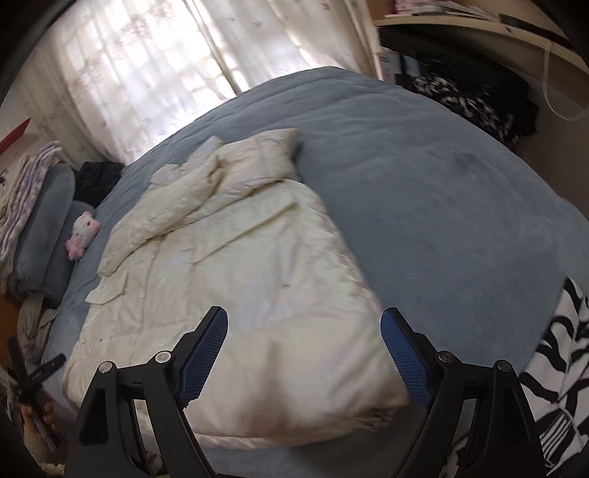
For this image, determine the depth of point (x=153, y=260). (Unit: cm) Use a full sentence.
In this image, the depth of point (x=153, y=260) is roughly 42.5 centimetres.
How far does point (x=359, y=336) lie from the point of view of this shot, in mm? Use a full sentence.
The camera sees point (x=359, y=336) at a depth of 192 millimetres.
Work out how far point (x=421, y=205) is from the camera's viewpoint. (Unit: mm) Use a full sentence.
Along the camera's viewing axis, point (x=421, y=205) is 313 millimetres out.
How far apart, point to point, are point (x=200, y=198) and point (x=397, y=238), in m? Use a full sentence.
The distance from point (x=200, y=198) to point (x=397, y=238) is 0.396 metres.
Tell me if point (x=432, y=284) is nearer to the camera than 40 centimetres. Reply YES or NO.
YES
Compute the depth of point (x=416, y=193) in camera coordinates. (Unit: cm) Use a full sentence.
Measured from the camera, point (x=416, y=193) is 33.1 centimetres away.
